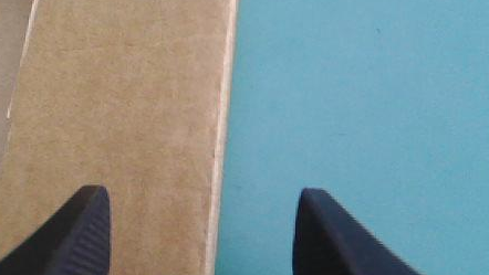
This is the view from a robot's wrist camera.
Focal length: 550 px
Q: Determine how far the end effector tips are from the box at x=120, y=92. I need it in m.
A: 0.094 m
